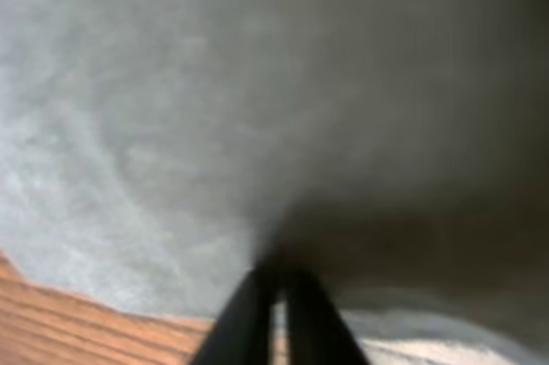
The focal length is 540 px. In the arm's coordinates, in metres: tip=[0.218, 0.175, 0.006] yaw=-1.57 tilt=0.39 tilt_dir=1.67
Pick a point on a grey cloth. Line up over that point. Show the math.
Grey cloth: at (175, 41)
Where the gripper would land: (302, 256)
Offset right in the image ~ -0.024 m
Offset up in the image ~ 0.041 m
Image right, in the arm's axes = (cos(yaw), sin(yaw)) = (cos(-1.57), sin(-1.57)) = (0.001, -1.000)
Image up, in the arm's axes = (-sin(yaw), cos(yaw)) = (1.000, 0.001)
Move = offset right * image right + offset up * image up = -0.024 * (0.001, -1.000) + 0.041 * (1.000, 0.001) = (0.041, 0.024) m
Target = tip + move = (0.218, 0.175) + (0.041, 0.024) = (0.259, 0.199) m
Length of the move = sqrt(0.041**2 + 0.024**2) = 0.048 m
Lined up before the move (within 0.02 m)? 0.048 >= 0.02, so no
